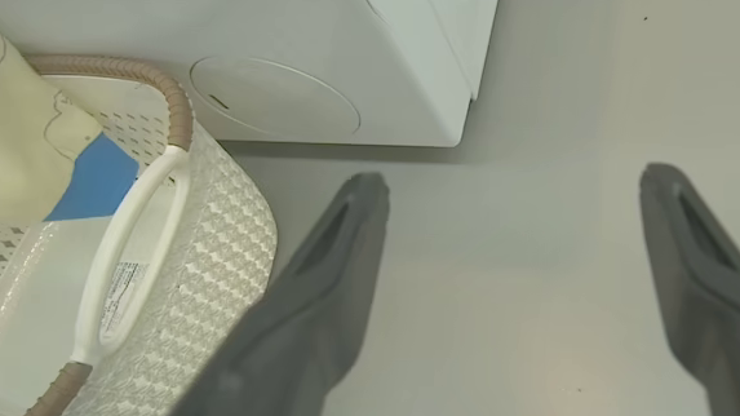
The photo places pixel (x=496, y=402) at a depth of thirty-nine centimetres.
Depth-wise, of pixel (x=283, y=398) and pixel (x=624, y=180), the nearer is pixel (x=283, y=398).
The extra depth of pixel (x=22, y=197) over pixel (x=215, y=56) is eight centimetres.
